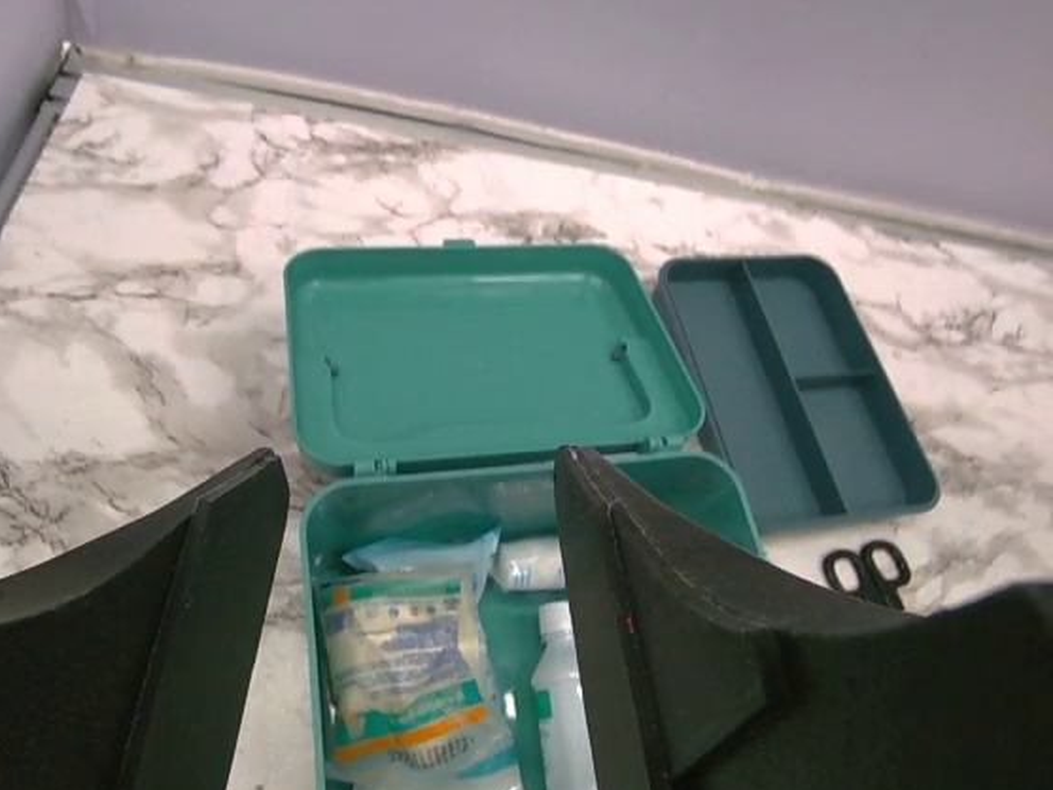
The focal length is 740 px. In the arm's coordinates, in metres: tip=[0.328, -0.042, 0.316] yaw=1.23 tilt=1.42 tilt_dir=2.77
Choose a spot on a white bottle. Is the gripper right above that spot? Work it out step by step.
White bottle: pixel (571, 787)
Spot straight below the gripper: (350, 671)
Gap right in the picture ≈ 0.113 m
Gap up in the picture ≈ -0.051 m
Picture right, in the arm's axes = (cos(yaw), sin(yaw)) = (cos(1.23), sin(1.23)) = (0.334, 0.942)
Picture up, in the arm's axes = (-sin(yaw), cos(yaw)) = (-0.942, 0.334)
Move = gap right × picture right + gap up × picture up = 0.113 × (0.334, 0.942) + (-0.051) × (-0.942, 0.334) = (0.086, 0.089) m
New position = tip + move = (0.328, -0.042) + (0.086, 0.089) = (0.414, 0.047) m
Length of the move = √(0.086² + 0.089²) = 0.124 m
Lined up (within 0.02 m)? 0.124 ≥ 0.02, so no
